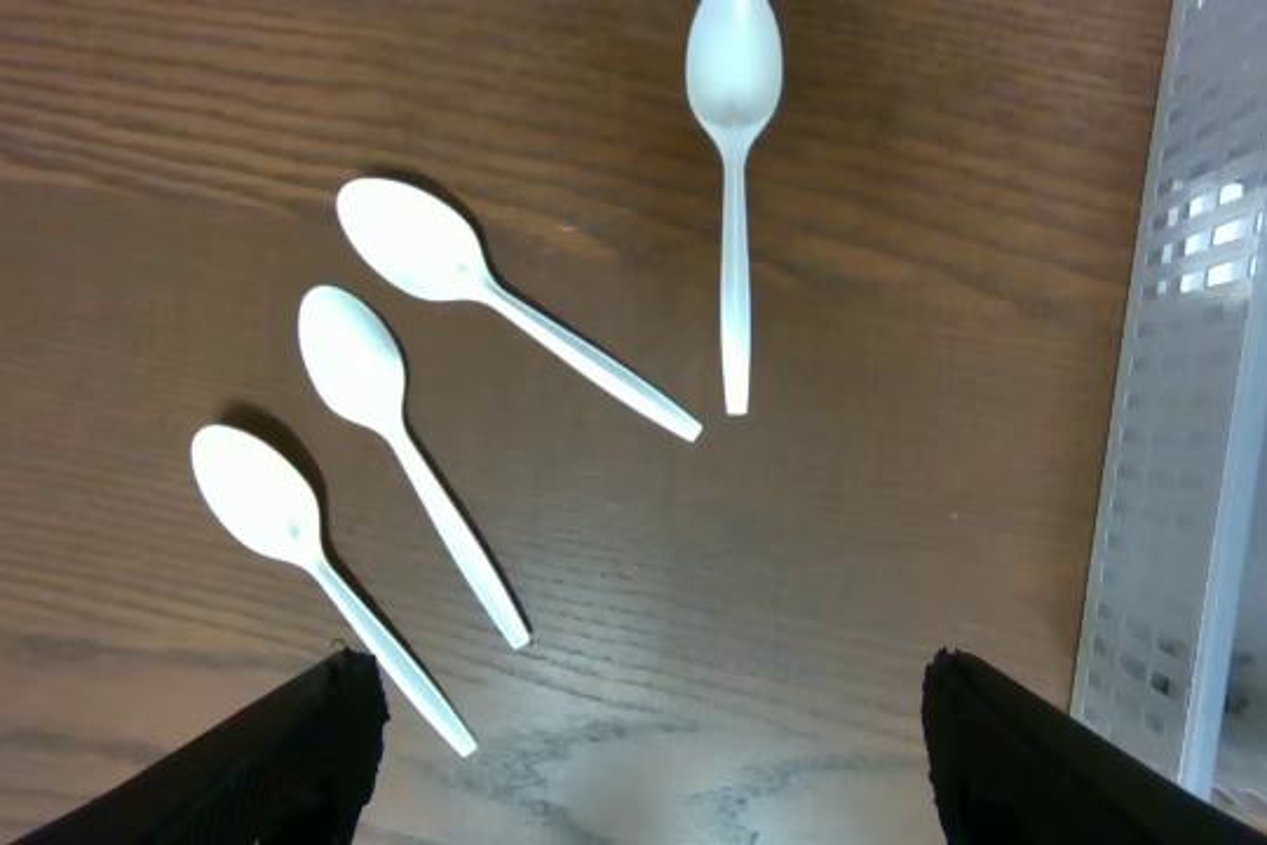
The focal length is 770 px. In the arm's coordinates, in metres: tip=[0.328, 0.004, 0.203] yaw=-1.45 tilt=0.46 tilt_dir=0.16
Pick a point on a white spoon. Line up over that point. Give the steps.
White spoon: at (735, 55)
Spot straight below the gripper: (652, 509)
Offset right in the picture ≈ 0.031 m
Offset up in the picture ≈ 0.176 m
Picture right, in the arm's axes = (cos(yaw), sin(yaw)) = (cos(-1.45), sin(-1.45)) = (0.121, -0.993)
Picture up, in the arm's axes = (-sin(yaw), cos(yaw)) = (0.993, 0.121)
Move = offset right × picture right + offset up × picture up = 0.031 × (0.121, -0.993) + 0.176 × (0.993, 0.121) = (0.179, -0.009) m
Goal = tip + move = (0.328, 0.004) + (0.179, -0.009) = (0.507, -0.005) m
Length of the move = √(0.179² + (-0.009)²) = 0.179 m
Already lined up (within 0.02 m)? 0.179 ≥ 0.02, so no
